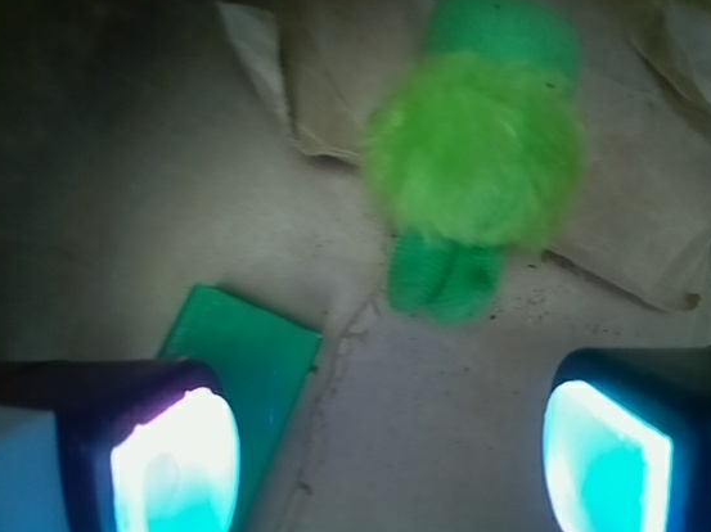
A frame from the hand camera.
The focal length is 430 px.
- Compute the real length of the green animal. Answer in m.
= 0.073
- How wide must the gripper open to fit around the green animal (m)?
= 0.043
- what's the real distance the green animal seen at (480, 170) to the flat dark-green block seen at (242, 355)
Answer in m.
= 0.060
